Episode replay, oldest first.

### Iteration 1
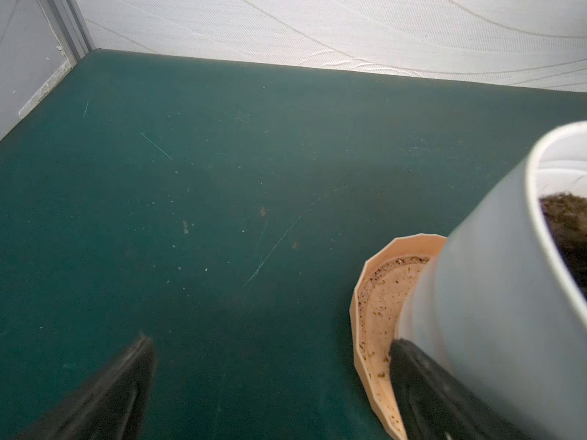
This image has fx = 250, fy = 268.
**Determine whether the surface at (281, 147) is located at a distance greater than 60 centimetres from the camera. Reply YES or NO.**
NO


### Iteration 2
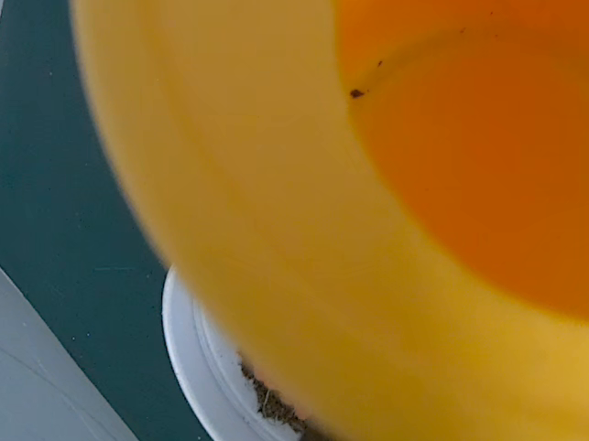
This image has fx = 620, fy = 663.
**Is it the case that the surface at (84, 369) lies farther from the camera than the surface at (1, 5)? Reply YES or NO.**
YES


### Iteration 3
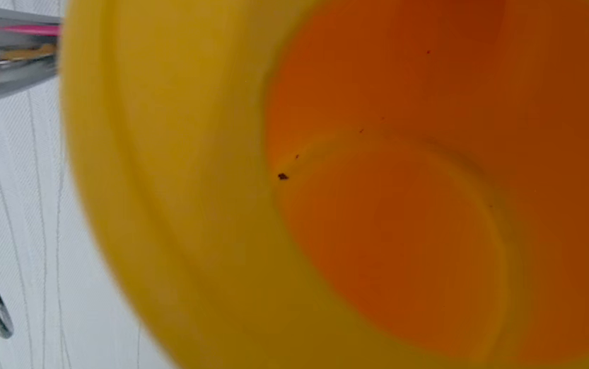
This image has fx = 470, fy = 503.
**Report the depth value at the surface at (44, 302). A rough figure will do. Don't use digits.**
fifty-seven centimetres

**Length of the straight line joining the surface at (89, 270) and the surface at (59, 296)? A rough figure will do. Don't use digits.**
five centimetres

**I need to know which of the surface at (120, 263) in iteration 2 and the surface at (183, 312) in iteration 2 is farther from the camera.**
the surface at (120, 263) in iteration 2

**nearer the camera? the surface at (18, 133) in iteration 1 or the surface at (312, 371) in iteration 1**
the surface at (312, 371) in iteration 1

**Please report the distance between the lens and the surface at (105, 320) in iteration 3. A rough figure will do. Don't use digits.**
sixty-three centimetres

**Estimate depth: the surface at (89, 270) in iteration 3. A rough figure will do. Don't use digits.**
fifty-nine centimetres

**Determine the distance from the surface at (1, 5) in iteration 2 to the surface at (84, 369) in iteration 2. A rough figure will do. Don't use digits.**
thirty-two centimetres

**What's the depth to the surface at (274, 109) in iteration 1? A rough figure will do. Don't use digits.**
twenty-nine centimetres

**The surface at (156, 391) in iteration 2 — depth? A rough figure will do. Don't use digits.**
fifty-eight centimetres

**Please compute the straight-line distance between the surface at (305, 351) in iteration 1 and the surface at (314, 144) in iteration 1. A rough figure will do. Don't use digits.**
eighteen centimetres

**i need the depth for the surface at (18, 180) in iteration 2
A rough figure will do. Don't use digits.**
sixty centimetres

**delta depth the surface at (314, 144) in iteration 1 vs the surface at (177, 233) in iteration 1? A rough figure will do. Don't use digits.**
eight centimetres

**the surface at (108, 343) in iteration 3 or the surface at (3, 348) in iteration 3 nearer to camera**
the surface at (3, 348) in iteration 3

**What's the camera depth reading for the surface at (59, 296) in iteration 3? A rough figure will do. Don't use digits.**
fifty-eight centimetres

